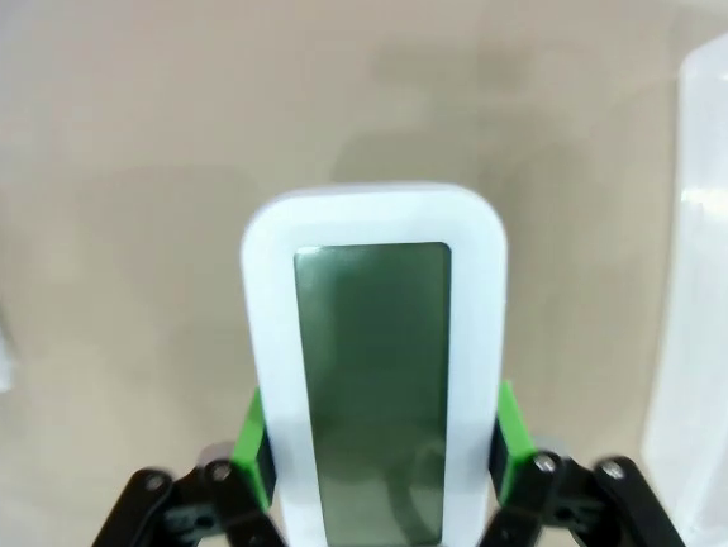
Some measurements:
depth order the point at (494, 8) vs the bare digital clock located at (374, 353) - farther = point at (494, 8)
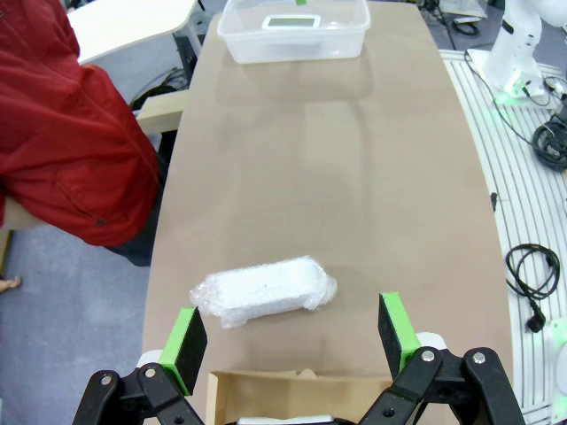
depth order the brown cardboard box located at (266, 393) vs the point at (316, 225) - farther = point at (316, 225)
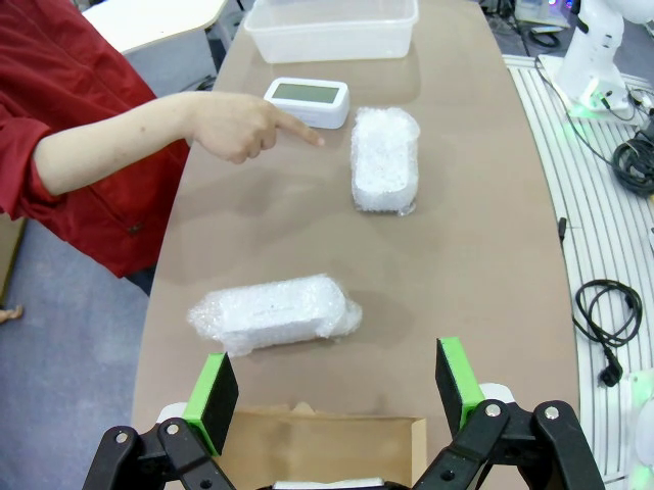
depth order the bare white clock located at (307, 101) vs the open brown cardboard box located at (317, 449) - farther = bare white clock
